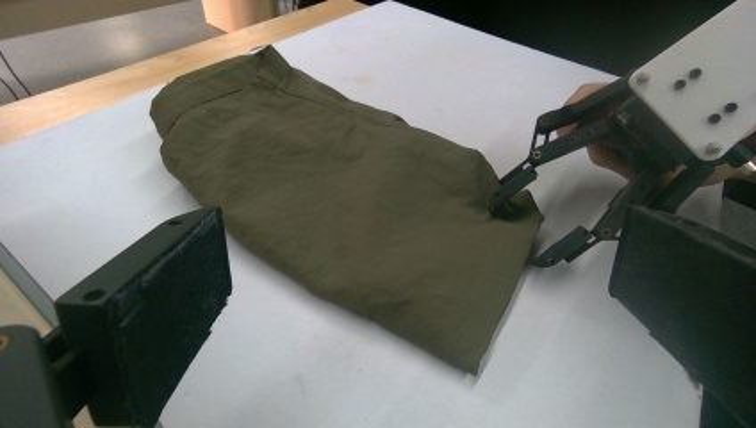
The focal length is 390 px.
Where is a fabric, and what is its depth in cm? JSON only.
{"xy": [350, 195], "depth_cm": 26.1}
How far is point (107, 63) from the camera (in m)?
1.75
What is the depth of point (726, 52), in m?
0.17
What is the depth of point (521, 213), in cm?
27.6
